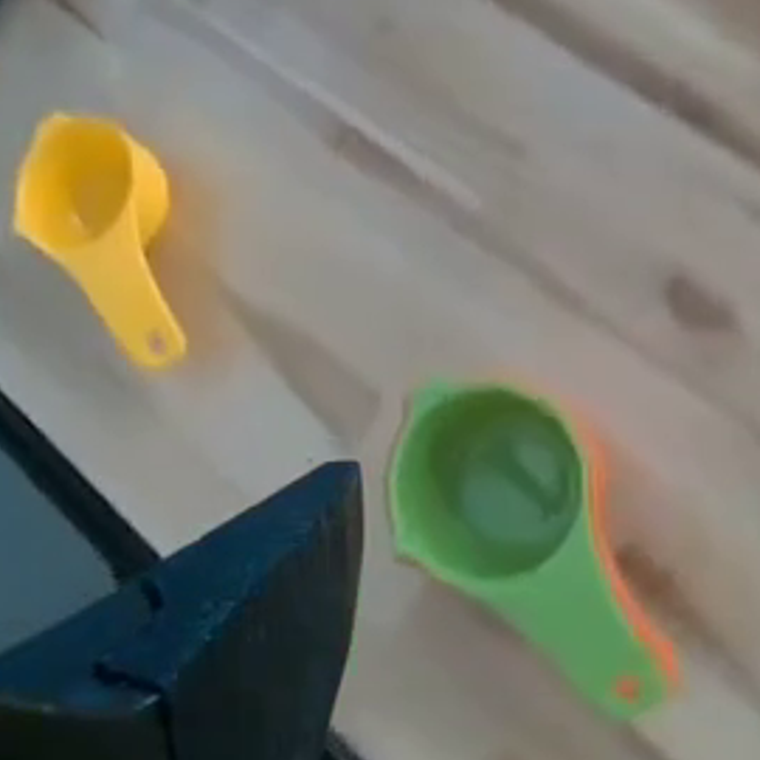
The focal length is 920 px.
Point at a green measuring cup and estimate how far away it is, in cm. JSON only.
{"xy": [496, 482], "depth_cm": 39.7}
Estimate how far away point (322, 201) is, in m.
0.457
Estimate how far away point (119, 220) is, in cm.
44.1
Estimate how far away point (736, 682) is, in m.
0.369
